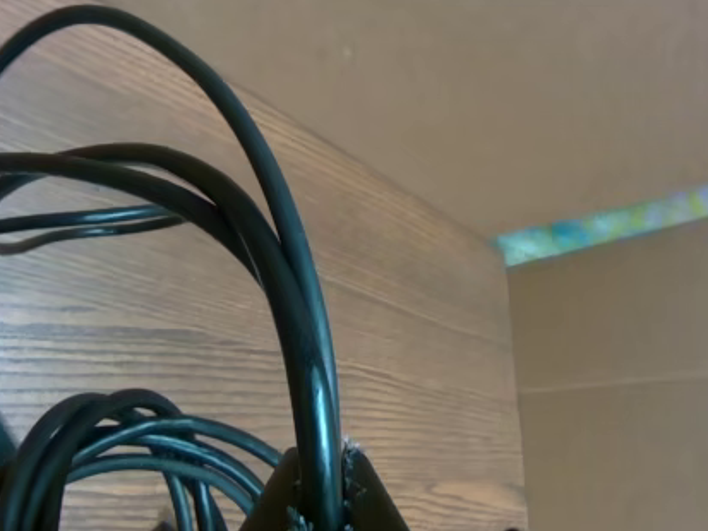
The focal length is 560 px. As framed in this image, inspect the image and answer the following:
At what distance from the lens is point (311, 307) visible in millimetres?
79

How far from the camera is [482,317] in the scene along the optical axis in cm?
85.4

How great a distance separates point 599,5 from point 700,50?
4.93 inches

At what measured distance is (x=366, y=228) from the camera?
67.1 cm

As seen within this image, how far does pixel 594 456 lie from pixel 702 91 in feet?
1.628

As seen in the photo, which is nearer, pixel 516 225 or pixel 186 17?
pixel 186 17

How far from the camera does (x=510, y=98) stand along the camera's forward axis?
0.584 meters

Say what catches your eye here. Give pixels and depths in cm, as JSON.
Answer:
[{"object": "cardboard wall", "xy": [676, 367], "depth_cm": 75.9}]

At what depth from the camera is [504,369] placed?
0.874m

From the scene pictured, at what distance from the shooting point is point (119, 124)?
1.452 feet

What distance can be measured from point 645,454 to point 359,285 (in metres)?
0.465

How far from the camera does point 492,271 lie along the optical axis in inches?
36.17

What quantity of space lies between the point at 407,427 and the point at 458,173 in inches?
12.70

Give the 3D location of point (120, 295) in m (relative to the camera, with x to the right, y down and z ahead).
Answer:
(-0.175, 0.023, 0.410)

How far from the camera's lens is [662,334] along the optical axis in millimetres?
782

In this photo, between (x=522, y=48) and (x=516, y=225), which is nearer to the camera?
(x=522, y=48)

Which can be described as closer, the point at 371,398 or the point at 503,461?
the point at 371,398

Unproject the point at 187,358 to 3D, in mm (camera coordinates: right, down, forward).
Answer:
(-134, 75, 442)
